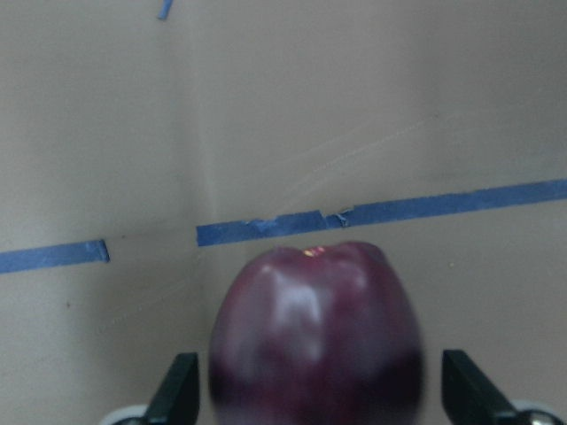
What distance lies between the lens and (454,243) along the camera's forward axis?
20.0cm

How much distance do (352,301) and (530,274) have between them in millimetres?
95

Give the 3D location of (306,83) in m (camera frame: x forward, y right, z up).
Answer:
(0.190, 0.010, 0.060)

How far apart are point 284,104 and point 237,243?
0.227ft

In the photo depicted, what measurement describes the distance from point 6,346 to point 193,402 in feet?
0.387

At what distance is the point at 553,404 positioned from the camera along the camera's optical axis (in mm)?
210

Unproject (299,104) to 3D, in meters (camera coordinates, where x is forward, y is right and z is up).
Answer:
(0.191, 0.007, 0.051)

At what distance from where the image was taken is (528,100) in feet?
0.639

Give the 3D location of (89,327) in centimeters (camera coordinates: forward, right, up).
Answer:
(19.7, -9.4, -5.4)

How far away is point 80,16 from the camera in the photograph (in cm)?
18.3

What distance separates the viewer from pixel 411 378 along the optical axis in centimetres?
19.3

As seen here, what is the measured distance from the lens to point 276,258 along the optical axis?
191mm

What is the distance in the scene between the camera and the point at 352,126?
193 mm

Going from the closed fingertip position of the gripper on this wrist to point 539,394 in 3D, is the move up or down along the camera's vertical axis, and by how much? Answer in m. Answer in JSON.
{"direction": "down", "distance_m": 0.035}

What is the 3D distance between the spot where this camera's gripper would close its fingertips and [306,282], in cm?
3.4

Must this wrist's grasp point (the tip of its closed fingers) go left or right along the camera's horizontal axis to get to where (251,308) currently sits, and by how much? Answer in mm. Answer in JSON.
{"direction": "left", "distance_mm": 28}

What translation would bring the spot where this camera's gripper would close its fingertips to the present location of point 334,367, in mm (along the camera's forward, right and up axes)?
(12, 8, -7)

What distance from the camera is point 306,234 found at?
19.7 centimetres

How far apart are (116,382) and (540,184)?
0.747 ft

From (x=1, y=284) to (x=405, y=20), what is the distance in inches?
8.89

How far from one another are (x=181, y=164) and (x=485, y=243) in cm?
15.1

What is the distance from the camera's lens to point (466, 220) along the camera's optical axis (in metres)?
0.199
